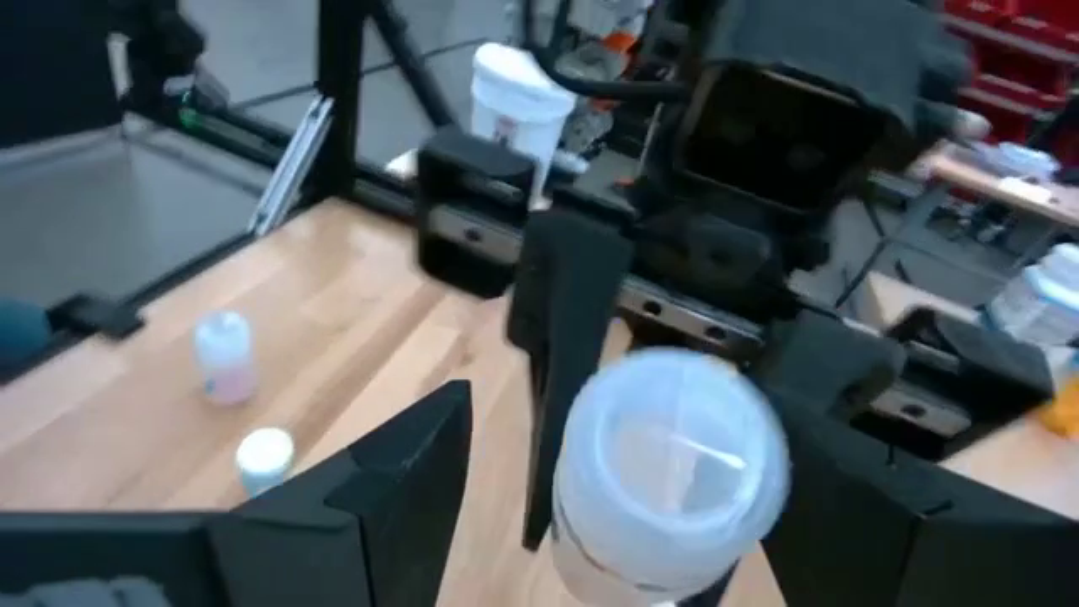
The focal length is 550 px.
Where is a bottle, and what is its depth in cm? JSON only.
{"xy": [223, 331], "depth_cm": 34.1}
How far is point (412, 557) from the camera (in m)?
0.072
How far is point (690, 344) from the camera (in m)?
0.166
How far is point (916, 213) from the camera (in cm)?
246.2
